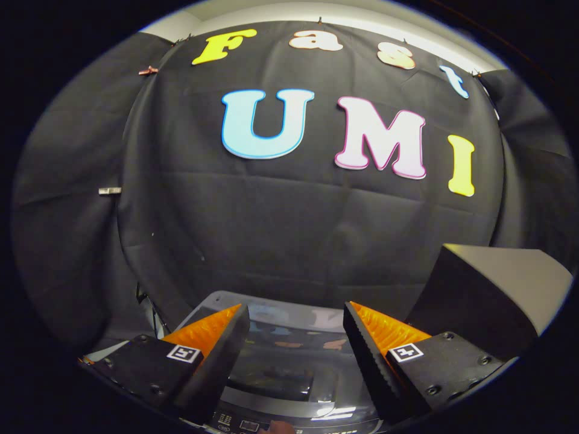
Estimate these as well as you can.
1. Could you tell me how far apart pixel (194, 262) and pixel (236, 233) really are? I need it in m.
0.182
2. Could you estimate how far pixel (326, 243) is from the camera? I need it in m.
0.516
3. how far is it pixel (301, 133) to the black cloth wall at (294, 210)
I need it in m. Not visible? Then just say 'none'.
0.238
